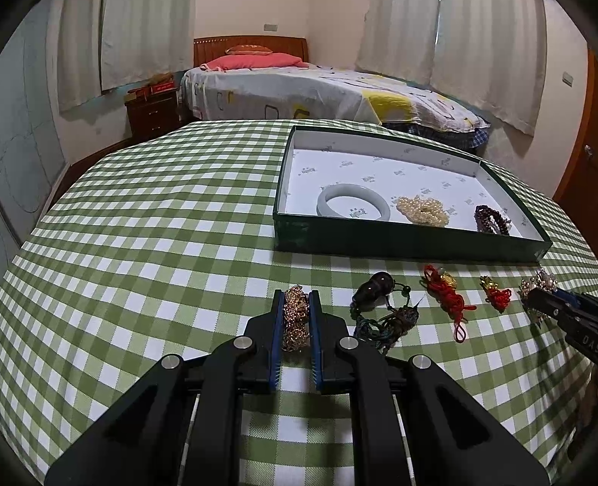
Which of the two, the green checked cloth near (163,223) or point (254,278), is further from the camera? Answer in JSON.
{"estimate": "green checked cloth near (163,223)"}
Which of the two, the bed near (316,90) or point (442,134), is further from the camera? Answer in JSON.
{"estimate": "point (442,134)"}
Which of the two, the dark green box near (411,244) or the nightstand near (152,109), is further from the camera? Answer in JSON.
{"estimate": "nightstand"}
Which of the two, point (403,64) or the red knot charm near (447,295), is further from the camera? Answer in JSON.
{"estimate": "point (403,64)"}
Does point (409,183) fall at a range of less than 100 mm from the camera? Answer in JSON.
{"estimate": false}
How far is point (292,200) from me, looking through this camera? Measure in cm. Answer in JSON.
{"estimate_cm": 22.6}
